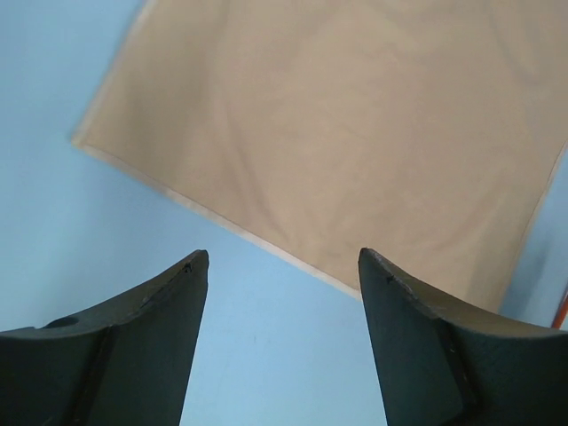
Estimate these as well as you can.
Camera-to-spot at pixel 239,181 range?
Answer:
0.323 m.
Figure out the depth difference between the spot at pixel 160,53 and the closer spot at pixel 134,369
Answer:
0.216 m.
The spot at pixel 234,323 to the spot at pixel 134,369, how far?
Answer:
0.258 m.
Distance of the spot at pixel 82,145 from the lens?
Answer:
0.281 m.
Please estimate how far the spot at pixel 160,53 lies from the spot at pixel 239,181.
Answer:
0.128 m.
